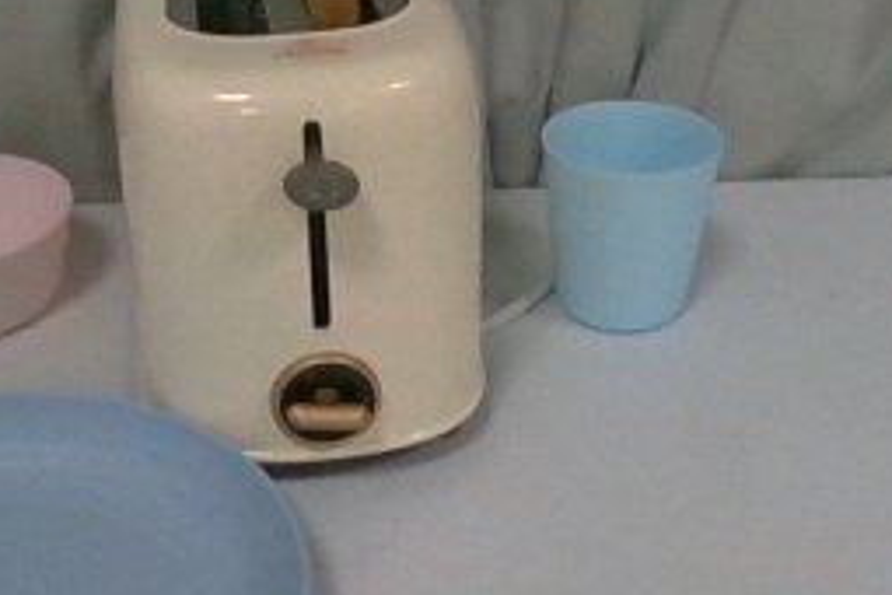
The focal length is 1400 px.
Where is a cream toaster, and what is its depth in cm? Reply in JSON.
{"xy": [299, 159], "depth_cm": 46.4}
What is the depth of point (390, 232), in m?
0.480
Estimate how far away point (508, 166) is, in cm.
72.6
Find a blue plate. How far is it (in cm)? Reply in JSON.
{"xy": [110, 572], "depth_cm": 48.9}
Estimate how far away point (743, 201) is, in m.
0.725
